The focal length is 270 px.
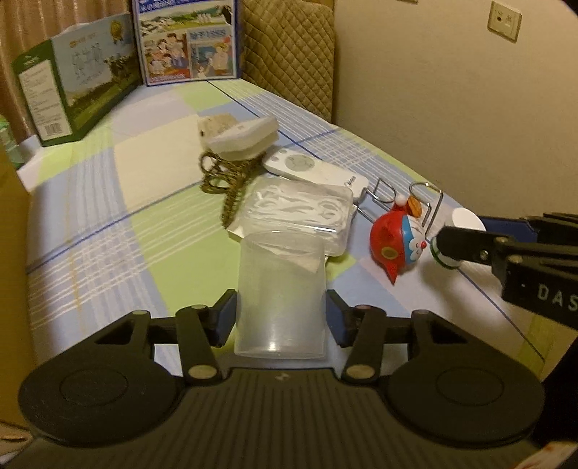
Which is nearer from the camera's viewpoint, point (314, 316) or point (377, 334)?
point (377, 334)

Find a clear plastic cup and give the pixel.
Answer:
(280, 292)

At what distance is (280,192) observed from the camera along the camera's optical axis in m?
0.229

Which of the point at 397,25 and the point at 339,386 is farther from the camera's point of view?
the point at 397,25

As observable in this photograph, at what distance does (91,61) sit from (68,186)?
26.0 cm

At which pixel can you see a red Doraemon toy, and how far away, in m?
(395, 243), 0.184 m

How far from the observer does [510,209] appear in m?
0.569

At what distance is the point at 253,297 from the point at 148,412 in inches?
3.82

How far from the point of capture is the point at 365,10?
2.003 ft

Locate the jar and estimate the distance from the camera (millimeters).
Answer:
(468, 219), 147 millimeters

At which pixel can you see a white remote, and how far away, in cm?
(314,171), 27.4 cm

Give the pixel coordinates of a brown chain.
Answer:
(227, 180)

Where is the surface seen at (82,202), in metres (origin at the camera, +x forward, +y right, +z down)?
(0.259, -0.240, -0.032)

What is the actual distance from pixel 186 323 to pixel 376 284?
0.159 m

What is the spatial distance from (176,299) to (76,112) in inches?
15.68

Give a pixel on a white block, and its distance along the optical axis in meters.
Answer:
(242, 139), 0.252 meters

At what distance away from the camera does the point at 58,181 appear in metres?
0.286

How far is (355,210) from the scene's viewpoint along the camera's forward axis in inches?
9.75

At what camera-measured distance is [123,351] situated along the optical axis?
0.200ft

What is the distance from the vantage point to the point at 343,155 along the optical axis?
0.325m

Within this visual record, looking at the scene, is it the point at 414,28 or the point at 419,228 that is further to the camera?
the point at 414,28

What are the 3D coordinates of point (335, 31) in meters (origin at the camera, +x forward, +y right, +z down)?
(0.742, 0.186, -0.689)

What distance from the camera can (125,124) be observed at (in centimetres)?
38.4
